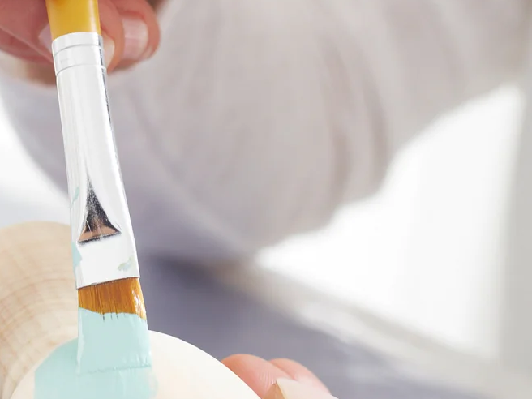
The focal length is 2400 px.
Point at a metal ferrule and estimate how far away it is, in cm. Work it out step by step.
Location: (91, 164)
Edges: (76, 32), (106, 277)
Apparent size = √((106 - 76)² + (277 - 32)²) = 247 px
Real size ≈ 3.9 cm
Distance from the camera = focal length × real size / apparent size = 2400 × 3.9 / 247 = 37.9 cm
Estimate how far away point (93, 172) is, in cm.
38.1
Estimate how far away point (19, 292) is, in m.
0.415
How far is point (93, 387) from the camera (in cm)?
36.8
